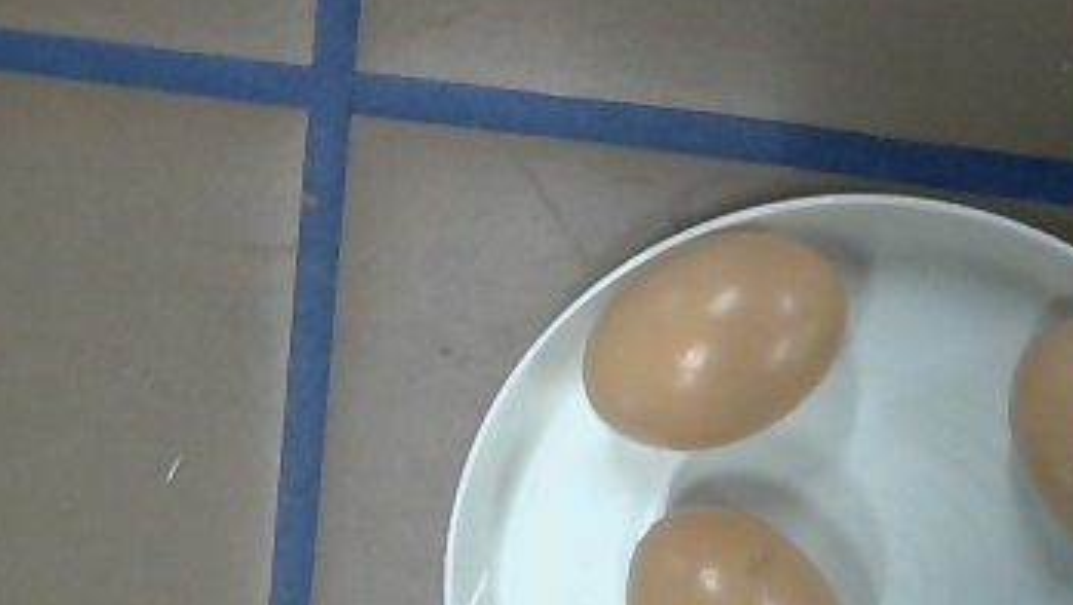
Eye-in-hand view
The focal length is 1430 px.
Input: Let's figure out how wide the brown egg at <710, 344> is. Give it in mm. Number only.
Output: 57
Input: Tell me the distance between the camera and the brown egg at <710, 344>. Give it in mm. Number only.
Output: 289
